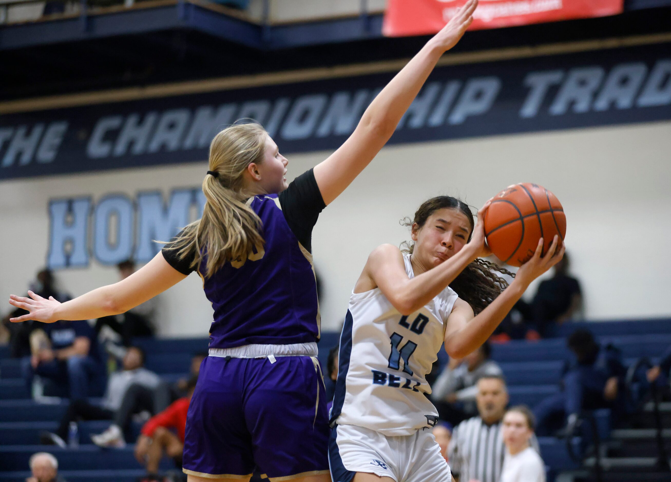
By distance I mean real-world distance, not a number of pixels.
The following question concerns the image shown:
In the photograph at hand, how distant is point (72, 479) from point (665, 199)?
8107 mm

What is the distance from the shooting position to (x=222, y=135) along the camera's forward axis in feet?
16.9

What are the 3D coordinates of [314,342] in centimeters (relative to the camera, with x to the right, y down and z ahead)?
(-7, 32, 503)

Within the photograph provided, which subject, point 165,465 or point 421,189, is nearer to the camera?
point 165,465

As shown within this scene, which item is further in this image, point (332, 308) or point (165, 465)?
point (332, 308)

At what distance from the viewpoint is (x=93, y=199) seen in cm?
2544

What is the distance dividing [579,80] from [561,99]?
1.14ft

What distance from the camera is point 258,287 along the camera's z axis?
4.82m

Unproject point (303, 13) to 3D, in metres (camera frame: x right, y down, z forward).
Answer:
(-0.48, -3.41, 23.58)

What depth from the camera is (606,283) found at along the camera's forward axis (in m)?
20.0

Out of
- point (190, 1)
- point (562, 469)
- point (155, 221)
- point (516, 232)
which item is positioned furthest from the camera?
point (155, 221)

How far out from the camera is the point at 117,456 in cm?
1709

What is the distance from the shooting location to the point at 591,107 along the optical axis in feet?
66.9

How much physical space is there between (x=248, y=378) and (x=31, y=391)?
55.5 feet

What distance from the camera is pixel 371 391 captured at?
207 inches

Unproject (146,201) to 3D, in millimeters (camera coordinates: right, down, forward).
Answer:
(-2970, -621, 24766)

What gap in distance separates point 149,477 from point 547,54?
9.06m

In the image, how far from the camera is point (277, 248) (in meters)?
4.79

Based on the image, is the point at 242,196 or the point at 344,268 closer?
the point at 242,196

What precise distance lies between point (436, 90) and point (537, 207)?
17.0m

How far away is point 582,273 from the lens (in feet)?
66.0

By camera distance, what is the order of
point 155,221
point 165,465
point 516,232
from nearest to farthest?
point 516,232, point 165,465, point 155,221

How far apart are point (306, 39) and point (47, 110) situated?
6.81m
